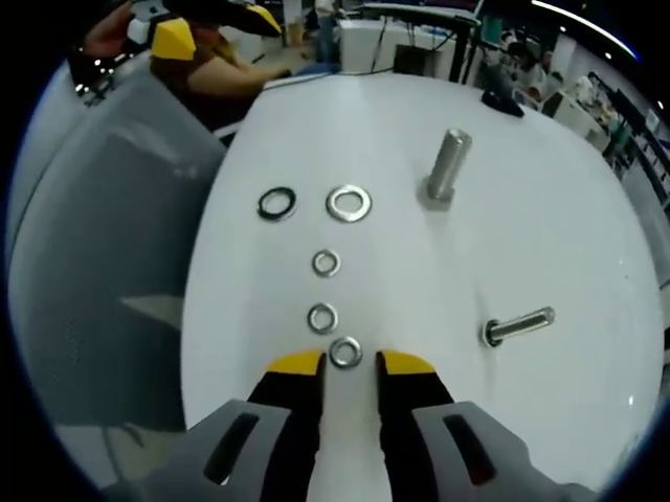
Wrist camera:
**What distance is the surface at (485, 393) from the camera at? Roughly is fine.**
10 cm

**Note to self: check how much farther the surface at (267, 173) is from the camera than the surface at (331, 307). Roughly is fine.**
6 cm

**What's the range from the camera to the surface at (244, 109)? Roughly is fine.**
47 cm

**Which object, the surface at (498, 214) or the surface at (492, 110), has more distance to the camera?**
the surface at (492, 110)

